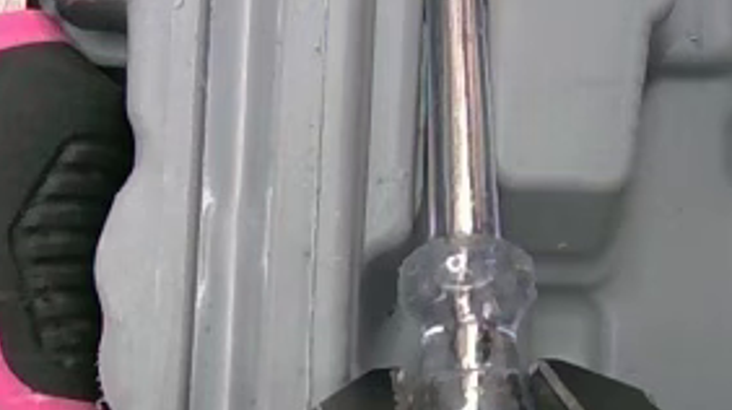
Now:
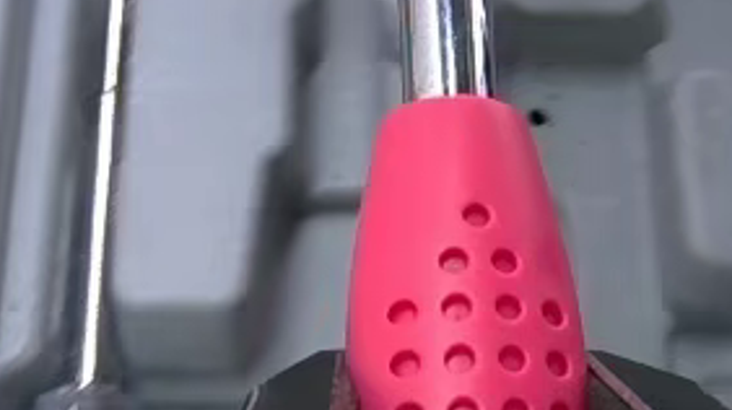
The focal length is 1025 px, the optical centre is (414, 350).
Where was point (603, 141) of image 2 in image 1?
out of view
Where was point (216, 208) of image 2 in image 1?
[601, 76]
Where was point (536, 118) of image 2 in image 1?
out of view
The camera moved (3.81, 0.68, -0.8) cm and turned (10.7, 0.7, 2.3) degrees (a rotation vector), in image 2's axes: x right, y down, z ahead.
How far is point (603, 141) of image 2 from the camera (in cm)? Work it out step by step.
In image 1: out of view, so can't triangulate
Depth ≈ 12.8 cm
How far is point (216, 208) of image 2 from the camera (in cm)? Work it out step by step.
In image 1: (601, 76)
Lens distortion: small
Without the rotation = (601, 76) rotated by (-10.7, -0.7, -2.3) degrees = (575, 267)
Disparity in x = 575 - 216 = 359 px
Pixels from centre = 575 - 414 = 161 px
Depth = (focal length × move right - pixels from centre × move ahead) / disparity = (1025 × 3.81 - 161 × (-0.8)) / 359 = (3905.25 - (-128.8)) / 359 = 4034.05 / 359 = 11.2 cm
